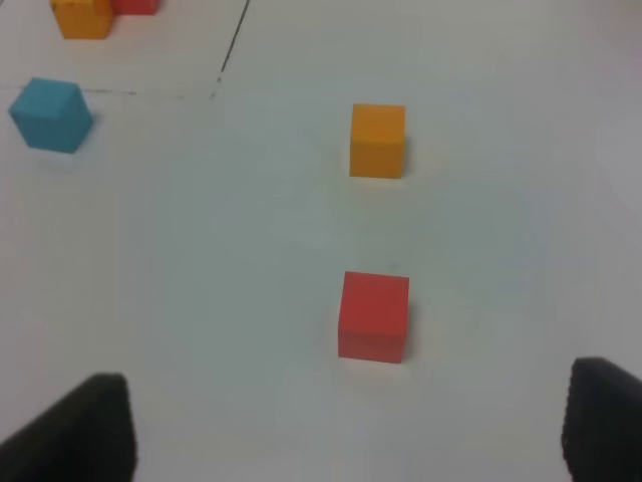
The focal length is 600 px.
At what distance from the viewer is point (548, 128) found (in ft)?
1.525

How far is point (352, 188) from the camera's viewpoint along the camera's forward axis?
43.2 centimetres

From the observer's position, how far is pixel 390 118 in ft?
1.379

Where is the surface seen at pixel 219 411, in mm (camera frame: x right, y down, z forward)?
(-55, 92, 336)

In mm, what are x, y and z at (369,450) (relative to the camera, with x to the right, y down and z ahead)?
(27, 109, 322)

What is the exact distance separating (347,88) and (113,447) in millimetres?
423

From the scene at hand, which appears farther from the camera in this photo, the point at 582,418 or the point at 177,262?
the point at 177,262

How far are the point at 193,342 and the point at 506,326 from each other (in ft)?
0.616

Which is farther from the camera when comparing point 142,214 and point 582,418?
point 142,214

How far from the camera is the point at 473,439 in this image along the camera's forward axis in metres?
0.326

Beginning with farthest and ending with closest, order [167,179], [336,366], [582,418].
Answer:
[167,179] → [336,366] → [582,418]

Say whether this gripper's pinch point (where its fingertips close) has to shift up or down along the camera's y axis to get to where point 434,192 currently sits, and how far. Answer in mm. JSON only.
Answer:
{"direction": "up", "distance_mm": 68}

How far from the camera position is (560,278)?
0.385 metres

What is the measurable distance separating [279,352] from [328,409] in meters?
0.045

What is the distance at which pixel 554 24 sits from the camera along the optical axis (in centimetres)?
54.4

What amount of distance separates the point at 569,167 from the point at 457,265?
125mm

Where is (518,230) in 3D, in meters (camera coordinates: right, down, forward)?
(0.134, -0.010, 0.408)

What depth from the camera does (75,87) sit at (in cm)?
44.3

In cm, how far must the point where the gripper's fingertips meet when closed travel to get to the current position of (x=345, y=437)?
21.9

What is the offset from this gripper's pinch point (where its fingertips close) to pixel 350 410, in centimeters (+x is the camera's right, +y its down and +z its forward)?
(1.3, 6.1, 21.6)

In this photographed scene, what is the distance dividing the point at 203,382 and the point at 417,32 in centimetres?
36.2

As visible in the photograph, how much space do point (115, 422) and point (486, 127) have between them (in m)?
0.411

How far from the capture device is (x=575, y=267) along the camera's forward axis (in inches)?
15.34

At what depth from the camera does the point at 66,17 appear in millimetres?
512

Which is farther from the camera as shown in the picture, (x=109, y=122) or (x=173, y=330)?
(x=109, y=122)

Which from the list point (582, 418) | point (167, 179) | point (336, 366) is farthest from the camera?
point (167, 179)

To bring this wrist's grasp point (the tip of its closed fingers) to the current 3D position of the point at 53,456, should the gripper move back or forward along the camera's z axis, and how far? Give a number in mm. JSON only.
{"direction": "back", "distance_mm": 31}
